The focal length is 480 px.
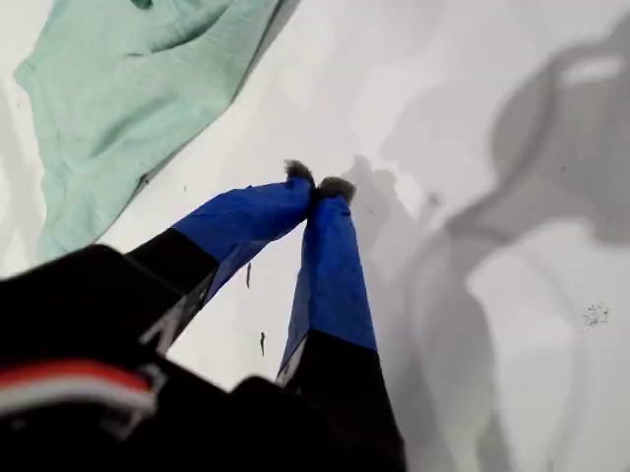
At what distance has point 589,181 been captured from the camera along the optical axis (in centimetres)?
15.5

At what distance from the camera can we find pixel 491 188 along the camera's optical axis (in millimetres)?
170

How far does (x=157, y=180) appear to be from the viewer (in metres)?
0.270

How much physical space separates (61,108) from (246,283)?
17.5 centimetres

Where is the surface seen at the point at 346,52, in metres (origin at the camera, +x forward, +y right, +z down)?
(0.194, 0.014, -0.074)

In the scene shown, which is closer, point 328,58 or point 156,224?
point 328,58

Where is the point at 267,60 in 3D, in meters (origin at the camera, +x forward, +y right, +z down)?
(0.218, -0.020, -0.079)

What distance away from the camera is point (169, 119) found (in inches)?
10.04

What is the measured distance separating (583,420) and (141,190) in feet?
0.789

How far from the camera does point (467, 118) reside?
0.563 ft

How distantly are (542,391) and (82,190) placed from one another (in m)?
0.277

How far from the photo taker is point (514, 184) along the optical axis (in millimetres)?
166

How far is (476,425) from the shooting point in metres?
0.184

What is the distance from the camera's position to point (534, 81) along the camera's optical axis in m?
0.159

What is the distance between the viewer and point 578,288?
0.525ft

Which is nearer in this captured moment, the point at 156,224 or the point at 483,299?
the point at 483,299

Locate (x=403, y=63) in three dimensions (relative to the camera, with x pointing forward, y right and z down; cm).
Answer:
(18.2, 3.4, -6.5)

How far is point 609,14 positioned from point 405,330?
12.7 cm

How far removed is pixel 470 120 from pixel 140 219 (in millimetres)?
194

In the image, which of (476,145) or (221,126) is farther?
(221,126)
